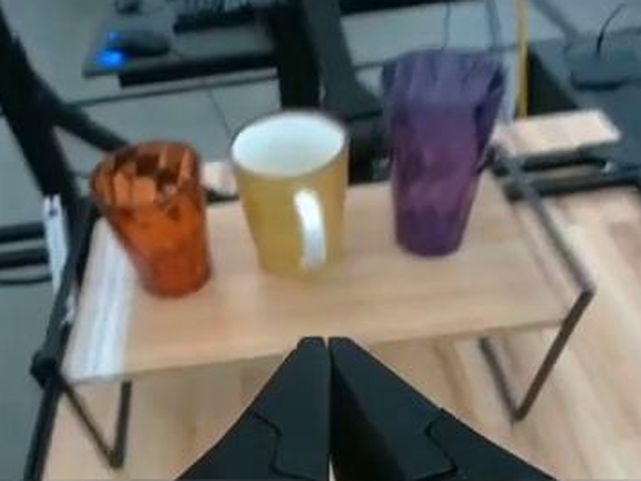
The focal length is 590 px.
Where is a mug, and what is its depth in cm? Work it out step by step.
Pixel: (288, 148)
Endpoints: (289, 110), (289, 276)
Apparent size = 276 - 110 = 166 px
Actual size ≈ 14.1 cm
Depth = focal length × actual size / apparent size = 590 × 14.1 / 166 = 50.1 cm
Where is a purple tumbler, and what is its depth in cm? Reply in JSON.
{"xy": [445, 85], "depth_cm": 44.5}
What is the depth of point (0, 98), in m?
0.60
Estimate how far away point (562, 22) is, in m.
3.04
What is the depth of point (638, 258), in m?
0.70
